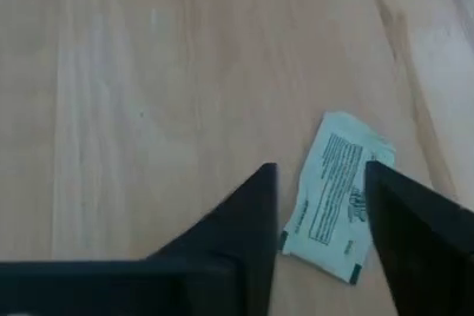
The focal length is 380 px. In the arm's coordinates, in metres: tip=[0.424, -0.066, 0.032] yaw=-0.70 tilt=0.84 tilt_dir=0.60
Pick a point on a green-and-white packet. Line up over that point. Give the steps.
Green-and-white packet: at (326, 237)
Spot straight below the gripper: (284, 200)
Gap right in the picture ≈ 0.016 m
Gap up in the picture ≈ -0.013 m
Picture right, in the arm's axes = (cos(yaw), sin(yaw)) = (cos(-0.70), sin(-0.70)) = (0.765, -0.644)
Picture up, in the arm's axes = (-sin(yaw), cos(yaw)) = (0.644, 0.765)
Move = gap right × picture right + gap up × picture up = 0.016 × (0.765, -0.644) + (-0.013) × (0.644, 0.765) = (0.004, -0.020) m
Target = tip + move = (0.424, -0.066) + (0.004, -0.020) = (0.428, -0.086) m
Distance to move = √(0.004² + (-0.020)²) = 0.02040 m
Already lined up (within 0.02 m)? 0.02040 ≥ 0.02, so no
